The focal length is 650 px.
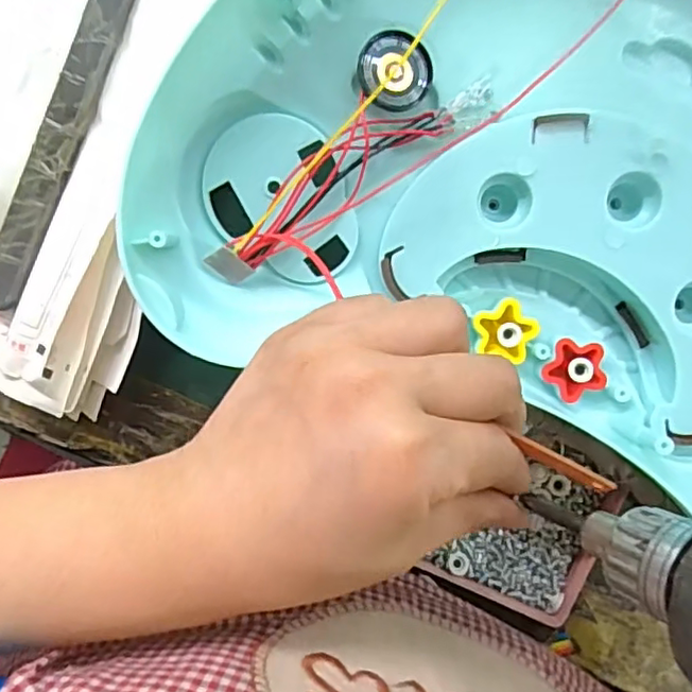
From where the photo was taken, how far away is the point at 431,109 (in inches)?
9.65

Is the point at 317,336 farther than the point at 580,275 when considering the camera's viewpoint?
No

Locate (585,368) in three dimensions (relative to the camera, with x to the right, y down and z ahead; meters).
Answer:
(0.098, 0.009, 0.264)

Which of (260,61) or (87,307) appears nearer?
(260,61)

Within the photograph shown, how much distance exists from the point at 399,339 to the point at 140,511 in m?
0.09

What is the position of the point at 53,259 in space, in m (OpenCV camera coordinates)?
(-0.124, -0.037, 0.273)

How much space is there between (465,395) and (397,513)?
0.126ft

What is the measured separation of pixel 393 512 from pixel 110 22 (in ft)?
0.75

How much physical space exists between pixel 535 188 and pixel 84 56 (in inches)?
7.50

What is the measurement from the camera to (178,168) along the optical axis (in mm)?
237

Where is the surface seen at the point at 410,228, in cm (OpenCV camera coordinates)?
(2.5, -4.6, 25.1)

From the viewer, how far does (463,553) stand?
0.30 meters

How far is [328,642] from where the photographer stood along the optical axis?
20.7 cm

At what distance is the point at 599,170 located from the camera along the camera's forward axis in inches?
9.76

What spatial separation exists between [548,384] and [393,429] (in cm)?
13.7

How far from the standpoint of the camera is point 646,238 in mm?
252

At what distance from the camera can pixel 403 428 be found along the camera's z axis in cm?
16.0

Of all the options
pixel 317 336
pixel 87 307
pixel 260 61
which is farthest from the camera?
pixel 87 307

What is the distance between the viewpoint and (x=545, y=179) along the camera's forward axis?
24.9 cm

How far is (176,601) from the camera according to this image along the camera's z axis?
0.18m

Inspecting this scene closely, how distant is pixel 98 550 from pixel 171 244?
111 mm

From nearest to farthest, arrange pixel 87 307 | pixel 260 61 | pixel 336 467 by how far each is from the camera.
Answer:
1. pixel 336 467
2. pixel 260 61
3. pixel 87 307

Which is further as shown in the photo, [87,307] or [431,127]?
[87,307]
